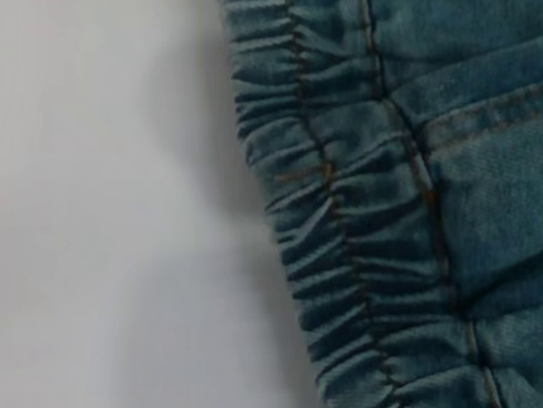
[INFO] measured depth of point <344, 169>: 22.3 cm
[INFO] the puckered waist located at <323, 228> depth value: 22.1 cm
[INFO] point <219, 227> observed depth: 22.7 cm
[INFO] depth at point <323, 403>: 21.6 cm
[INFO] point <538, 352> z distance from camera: 21.8 cm
